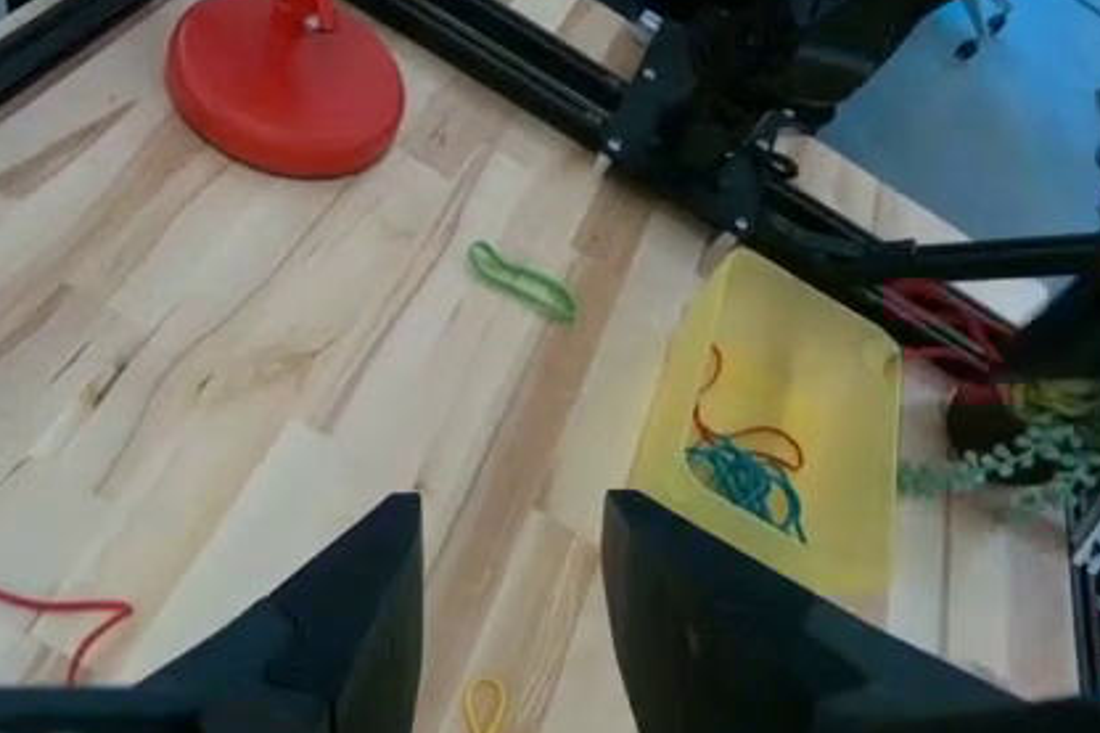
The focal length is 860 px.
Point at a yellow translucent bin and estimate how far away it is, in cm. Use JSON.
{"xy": [813, 363], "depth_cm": 58.0}
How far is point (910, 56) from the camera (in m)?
2.91
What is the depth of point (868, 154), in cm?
244.0
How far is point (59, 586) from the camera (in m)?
0.35
